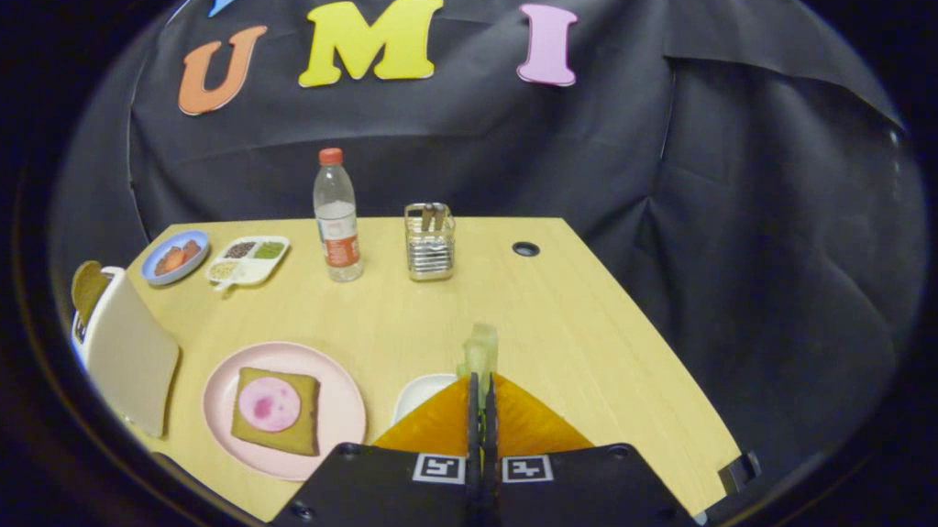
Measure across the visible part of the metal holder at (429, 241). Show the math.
Physical size ~ 7.5 cm
Edge pixels: (406, 241), (454, 241)
Size in pixels = 454 - 406 = 48 px
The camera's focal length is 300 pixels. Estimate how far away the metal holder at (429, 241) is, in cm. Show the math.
Distance from the camera = focal length * physical size / size in pixels = 300 * 7.5 / 48 = 46.9 cm
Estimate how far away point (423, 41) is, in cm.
54.2
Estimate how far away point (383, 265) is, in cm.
49.8
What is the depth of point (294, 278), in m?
0.421
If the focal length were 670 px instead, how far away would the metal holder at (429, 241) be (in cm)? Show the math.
Distance from the camera = focal length * physical size / size in pixels = 670 * 7.5 / 48 = 104.7 cm
